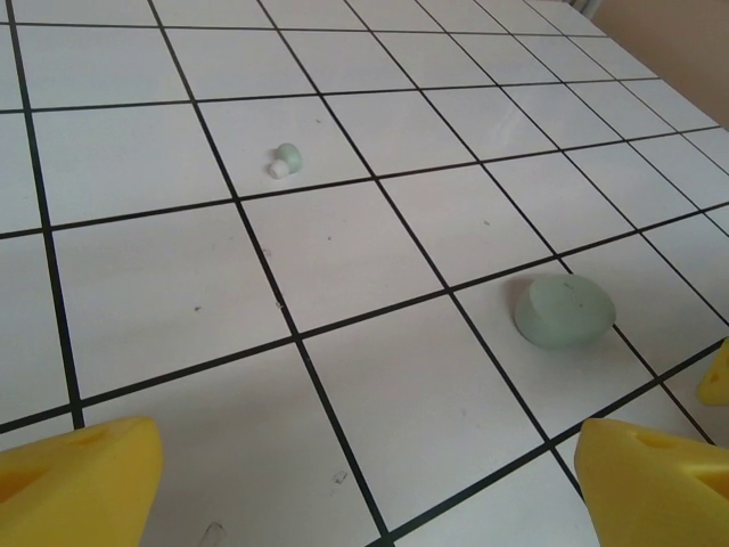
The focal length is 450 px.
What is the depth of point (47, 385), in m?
0.188
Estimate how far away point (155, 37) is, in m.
0.355
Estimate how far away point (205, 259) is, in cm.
24.5
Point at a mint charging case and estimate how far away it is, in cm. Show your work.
Location: (564, 310)
Edge pixels: (513, 311), (615, 311)
Apparent span = 615 - 513 = 102 px
True span: about 6.1 cm
Distance = focal length * true span / apparent span = 450 * 6.1 / 102 = 26.9 cm
